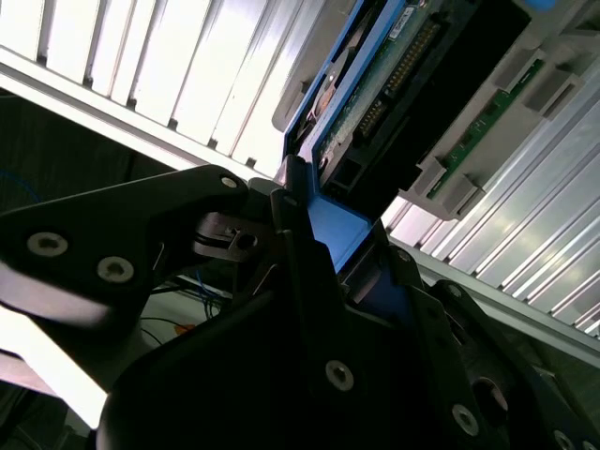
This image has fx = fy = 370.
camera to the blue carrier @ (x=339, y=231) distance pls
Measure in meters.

The z-distance from the camera to the blue carrier @ (x=339, y=231) is 0.137m.

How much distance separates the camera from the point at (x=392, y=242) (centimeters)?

From where the picture was taken, the point at (x=392, y=242) is about 39.7cm away.

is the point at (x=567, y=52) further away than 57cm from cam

No

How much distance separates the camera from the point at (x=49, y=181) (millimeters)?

The camera is separated from the point at (x=49, y=181) by 1320mm.

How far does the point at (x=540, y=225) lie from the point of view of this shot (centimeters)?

The range from the camera to the point at (x=540, y=225) is 38.3cm.

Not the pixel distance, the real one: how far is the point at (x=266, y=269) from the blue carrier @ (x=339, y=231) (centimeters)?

A straight line from the point at (x=266, y=269) to the blue carrier @ (x=339, y=231) would be 4.8cm long.

